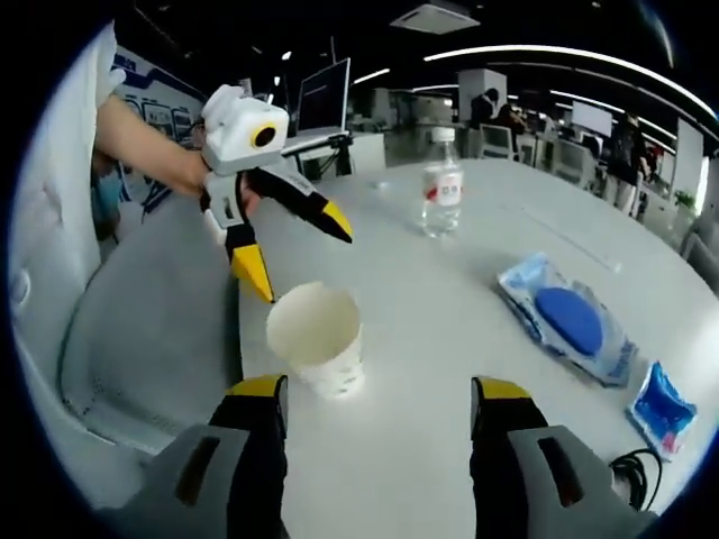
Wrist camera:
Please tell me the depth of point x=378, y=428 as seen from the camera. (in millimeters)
about 161 millimeters

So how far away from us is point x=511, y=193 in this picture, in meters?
about 0.549 meters

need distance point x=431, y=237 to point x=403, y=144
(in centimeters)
about 473.7 centimeters

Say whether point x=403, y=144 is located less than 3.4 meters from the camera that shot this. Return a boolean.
false

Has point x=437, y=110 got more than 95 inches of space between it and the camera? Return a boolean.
true

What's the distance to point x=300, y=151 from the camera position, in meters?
about 0.551 meters

